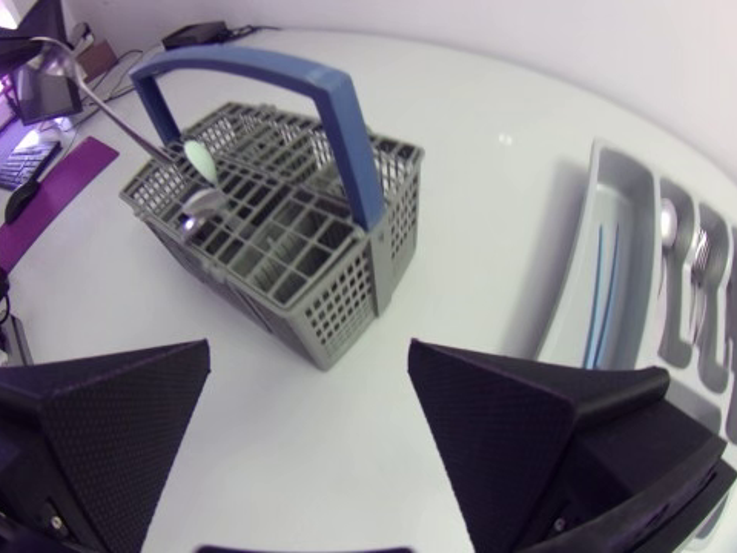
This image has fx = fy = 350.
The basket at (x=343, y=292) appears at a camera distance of 21.6 centimeters.
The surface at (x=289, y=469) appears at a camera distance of 23.2 centimeters.
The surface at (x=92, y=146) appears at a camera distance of 54.8 centimeters.
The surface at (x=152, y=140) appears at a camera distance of 50.6 centimeters.
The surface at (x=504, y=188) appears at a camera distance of 36.4 centimeters.
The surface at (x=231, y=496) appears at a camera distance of 21.9 centimeters.
